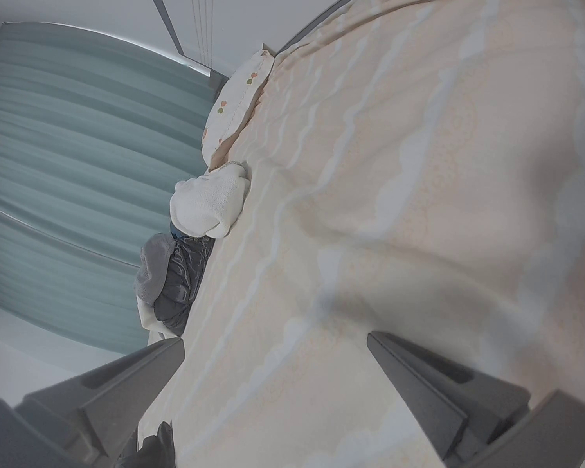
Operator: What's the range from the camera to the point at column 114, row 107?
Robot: Measured from the camera, the point at column 114, row 107 is 955 mm away.
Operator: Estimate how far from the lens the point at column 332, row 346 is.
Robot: The distance from the camera to the point at column 332, row 346 is 105 mm.
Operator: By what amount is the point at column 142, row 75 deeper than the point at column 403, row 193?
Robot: The depth of the point at column 142, row 75 exceeds that of the point at column 403, row 193 by 848 mm.
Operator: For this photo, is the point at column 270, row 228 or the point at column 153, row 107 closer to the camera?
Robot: Between the point at column 270, row 228 and the point at column 153, row 107, the one that comes first in depth is the point at column 270, row 228.
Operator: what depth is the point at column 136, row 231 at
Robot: The point at column 136, row 231 sits 1427 mm from the camera.
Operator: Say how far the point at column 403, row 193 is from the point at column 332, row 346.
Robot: The distance separating the point at column 403, row 193 and the point at column 332, row 346 is roughly 93 mm.
